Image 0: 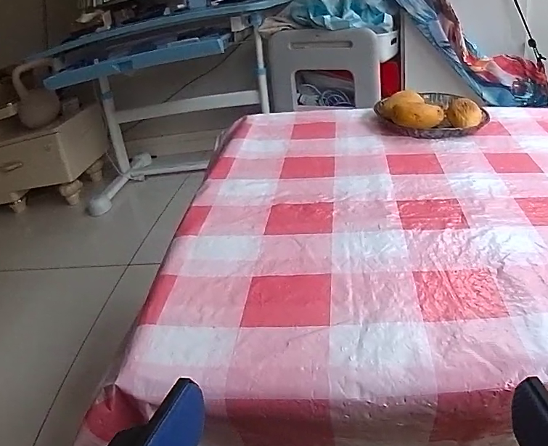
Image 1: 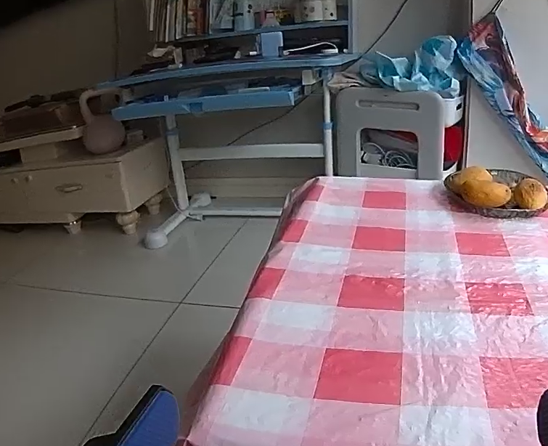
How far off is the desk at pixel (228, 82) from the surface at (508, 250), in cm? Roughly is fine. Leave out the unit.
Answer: 101
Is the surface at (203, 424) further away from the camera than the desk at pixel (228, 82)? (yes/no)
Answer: No.
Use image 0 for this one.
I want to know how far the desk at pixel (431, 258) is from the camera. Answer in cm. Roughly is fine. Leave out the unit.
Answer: 31
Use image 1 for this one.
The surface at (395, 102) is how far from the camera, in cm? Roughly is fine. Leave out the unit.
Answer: 126
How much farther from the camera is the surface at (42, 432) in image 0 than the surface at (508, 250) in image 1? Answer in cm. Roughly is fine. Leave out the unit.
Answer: 29
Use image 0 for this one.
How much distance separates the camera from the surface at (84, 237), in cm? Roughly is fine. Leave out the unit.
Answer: 133
